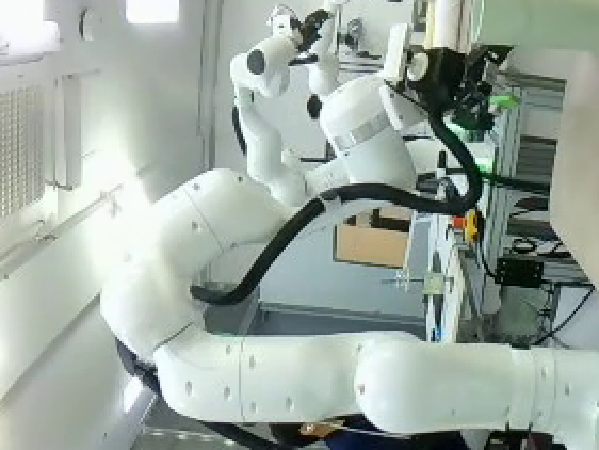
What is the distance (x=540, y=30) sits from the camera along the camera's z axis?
2.655 feet

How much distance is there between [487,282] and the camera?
7.075ft

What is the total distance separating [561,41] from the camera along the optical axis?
81.5cm

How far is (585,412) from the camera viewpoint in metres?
0.846

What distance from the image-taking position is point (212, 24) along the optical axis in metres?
6.139

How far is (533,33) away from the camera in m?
0.811

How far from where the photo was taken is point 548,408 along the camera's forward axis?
0.867 m
